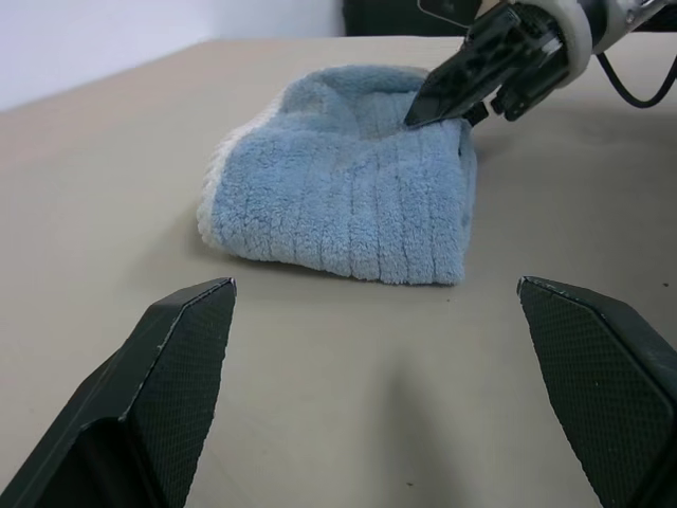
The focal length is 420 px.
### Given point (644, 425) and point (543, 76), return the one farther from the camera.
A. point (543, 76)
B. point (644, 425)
A.

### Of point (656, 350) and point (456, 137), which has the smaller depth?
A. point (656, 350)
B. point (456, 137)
A.

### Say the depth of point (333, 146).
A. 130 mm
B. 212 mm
B.

